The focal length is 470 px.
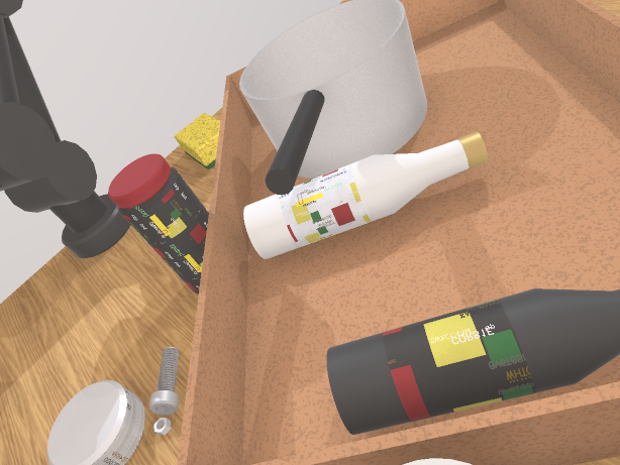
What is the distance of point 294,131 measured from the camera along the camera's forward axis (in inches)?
15.25

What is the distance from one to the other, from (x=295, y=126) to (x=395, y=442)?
25.6cm

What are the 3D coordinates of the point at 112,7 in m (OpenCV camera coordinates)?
(-0.346, -0.394, 0.809)

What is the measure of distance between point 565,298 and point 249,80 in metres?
0.440

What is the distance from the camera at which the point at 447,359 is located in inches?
11.12

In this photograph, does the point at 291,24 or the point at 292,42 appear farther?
the point at 291,24

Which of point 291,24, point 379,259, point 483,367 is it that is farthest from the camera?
point 291,24

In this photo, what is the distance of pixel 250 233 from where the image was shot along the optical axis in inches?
18.04

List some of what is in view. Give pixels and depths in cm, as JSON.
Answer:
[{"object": "jar", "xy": [164, 214], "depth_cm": 42.1}, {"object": "sponge", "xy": [201, 139], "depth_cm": 69.2}, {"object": "pot", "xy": [349, 101], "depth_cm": 48.1}, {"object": "bolt", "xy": [167, 384], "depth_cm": 41.2}]

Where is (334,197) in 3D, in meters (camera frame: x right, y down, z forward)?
(0.023, -0.033, 0.440)

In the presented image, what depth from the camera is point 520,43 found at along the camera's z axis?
0.585m

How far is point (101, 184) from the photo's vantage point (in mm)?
879

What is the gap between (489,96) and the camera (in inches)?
21.23

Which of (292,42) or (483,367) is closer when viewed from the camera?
(483,367)

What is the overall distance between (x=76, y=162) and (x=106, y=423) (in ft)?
1.223

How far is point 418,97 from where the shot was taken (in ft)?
1.765

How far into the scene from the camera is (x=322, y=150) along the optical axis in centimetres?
52.3

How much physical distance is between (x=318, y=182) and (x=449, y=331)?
0.210 metres
